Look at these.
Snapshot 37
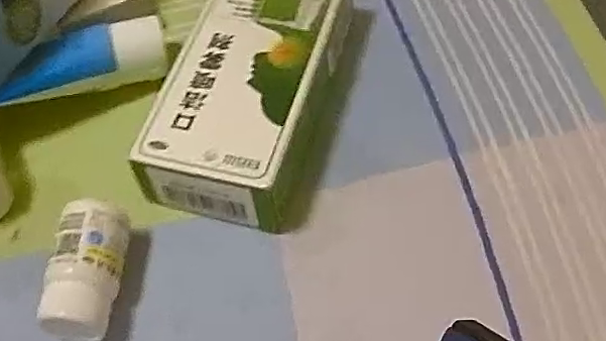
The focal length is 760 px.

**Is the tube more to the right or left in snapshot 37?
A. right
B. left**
B

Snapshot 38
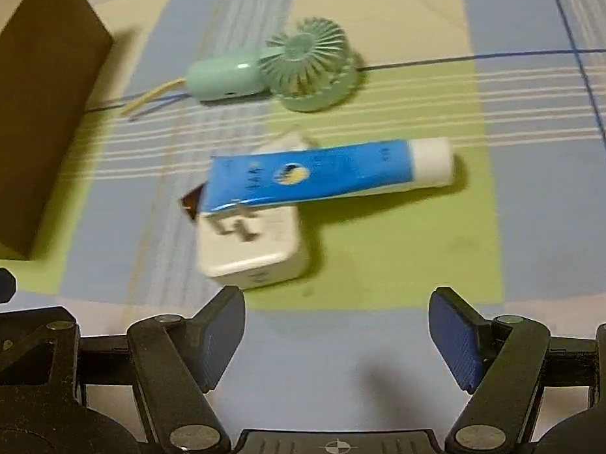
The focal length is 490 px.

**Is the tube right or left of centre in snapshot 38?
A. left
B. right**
B

